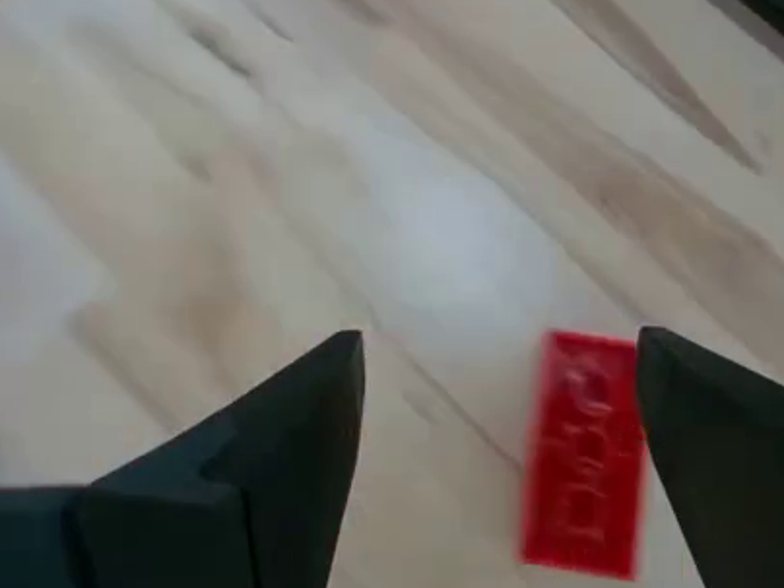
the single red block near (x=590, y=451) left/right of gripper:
right
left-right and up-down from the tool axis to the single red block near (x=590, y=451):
right 3.2 cm and down 6.1 cm
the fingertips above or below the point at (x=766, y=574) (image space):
above
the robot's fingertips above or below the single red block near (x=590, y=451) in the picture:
above
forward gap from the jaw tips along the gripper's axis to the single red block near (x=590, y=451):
5.2 cm
